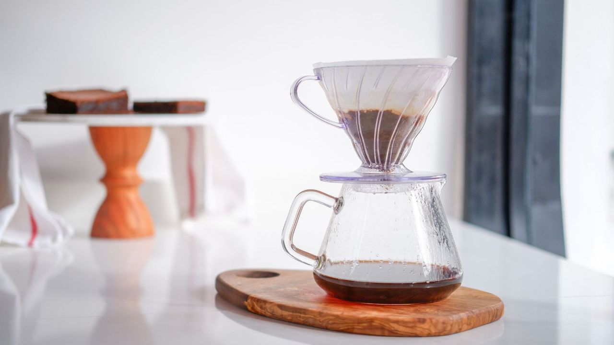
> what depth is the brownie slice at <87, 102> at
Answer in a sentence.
It's about 1.22 m away.
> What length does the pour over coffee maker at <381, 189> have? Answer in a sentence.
I'd put the pour over coffee maker at <381, 189> at 0.21 m.
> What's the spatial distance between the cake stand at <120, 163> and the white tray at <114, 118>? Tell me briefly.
Approximately 0.08 m.
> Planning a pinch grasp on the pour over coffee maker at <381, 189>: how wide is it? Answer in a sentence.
I'd put it at 0.12 m.
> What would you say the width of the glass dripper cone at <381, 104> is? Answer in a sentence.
I'd say 0.12 m.
